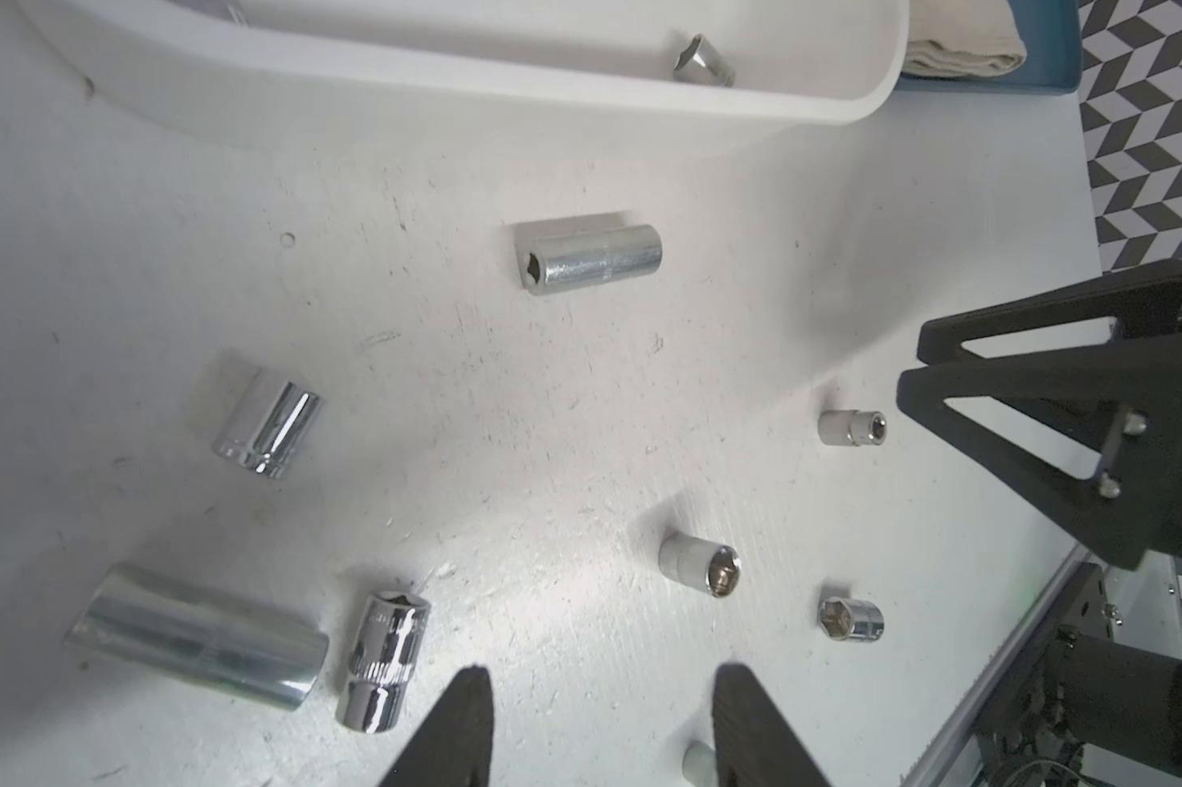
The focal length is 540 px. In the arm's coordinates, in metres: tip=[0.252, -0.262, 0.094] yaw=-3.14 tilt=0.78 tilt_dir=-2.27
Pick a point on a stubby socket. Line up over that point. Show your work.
Stubby socket: at (382, 658)
Going straight down, the gripper lands at: (430, 573)
Gap right in the image ≈ -0.016 m
Gap up in the image ≈ -0.015 m
Image right, in the arm's axes = (cos(yaw), sin(yaw)) = (cos(-3.14), sin(-3.14)) = (-1.000, -0.002)
Image up, in the arm's axes = (-sin(yaw), cos(yaw)) = (0.002, -1.000)
Move = gap right × image right + gap up × image up = -0.016 × (-1.000, -0.002) + (-0.015) × (0.002, -1.000) = (0.016, 0.015) m
Goal = tip + move = (0.252, -0.262) + (0.016, 0.015) = (0.268, -0.247) m
Length of the move = √(0.016² + 0.015²) = 0.022 m
Lined up to begin with (within 0.02 m)? 0.022 ≥ 0.02, so no
